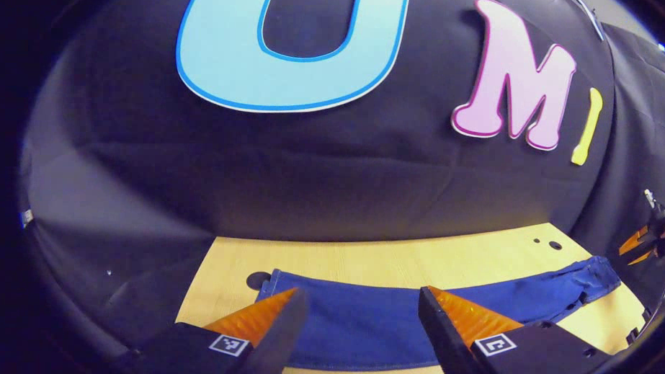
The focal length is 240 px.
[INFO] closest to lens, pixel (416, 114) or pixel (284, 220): pixel (416, 114)
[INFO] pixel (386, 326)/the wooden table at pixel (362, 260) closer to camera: pixel (386, 326)
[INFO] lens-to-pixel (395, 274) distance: 433 mm
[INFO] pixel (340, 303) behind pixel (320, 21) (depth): 147 mm
